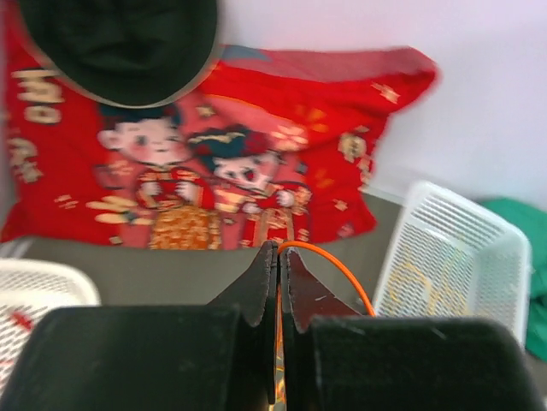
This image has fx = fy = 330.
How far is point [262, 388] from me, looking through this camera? 0.068 metres
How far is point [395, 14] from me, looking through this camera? 0.502 metres
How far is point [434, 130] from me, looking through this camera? 0.668 metres
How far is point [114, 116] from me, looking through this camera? 0.483 metres
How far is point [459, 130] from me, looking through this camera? 0.658 metres
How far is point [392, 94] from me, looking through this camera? 0.490 metres
